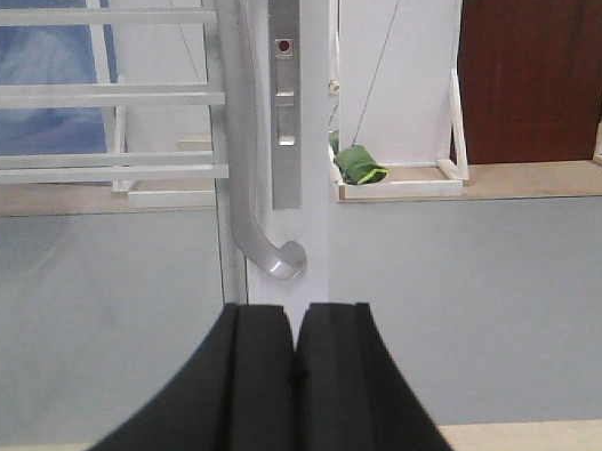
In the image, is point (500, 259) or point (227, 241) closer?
point (227, 241)

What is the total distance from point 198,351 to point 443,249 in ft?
7.15

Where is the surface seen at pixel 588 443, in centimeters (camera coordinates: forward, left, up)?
(127.0, -63.1, -47.8)

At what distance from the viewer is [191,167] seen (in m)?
0.51

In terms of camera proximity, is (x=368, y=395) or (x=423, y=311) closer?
(x=368, y=395)

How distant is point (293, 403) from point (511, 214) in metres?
2.65

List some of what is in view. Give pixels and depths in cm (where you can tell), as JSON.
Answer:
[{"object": "door stile", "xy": [316, 235], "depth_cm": 53.0}, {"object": "brown door", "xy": [540, 53]}, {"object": "green bag", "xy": [358, 163]}]

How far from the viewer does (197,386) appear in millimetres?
87

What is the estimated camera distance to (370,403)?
0.08 meters

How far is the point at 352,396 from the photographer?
0.09 metres

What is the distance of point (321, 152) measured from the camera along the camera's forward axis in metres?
0.51

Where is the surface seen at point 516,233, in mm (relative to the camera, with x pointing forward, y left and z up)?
(2355, -897, -32)

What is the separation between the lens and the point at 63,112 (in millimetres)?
542

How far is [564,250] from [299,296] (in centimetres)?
193.5

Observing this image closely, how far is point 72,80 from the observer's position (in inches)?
20.53

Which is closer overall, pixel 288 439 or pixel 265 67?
pixel 288 439

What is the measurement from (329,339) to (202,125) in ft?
1.40

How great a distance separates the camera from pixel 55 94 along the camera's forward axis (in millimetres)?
529
